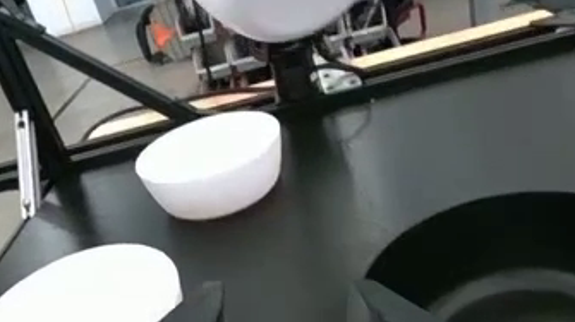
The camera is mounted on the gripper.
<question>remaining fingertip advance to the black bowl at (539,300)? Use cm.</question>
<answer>21 cm.</answer>
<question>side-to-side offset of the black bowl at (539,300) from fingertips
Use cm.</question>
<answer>Right: 19 cm.</answer>
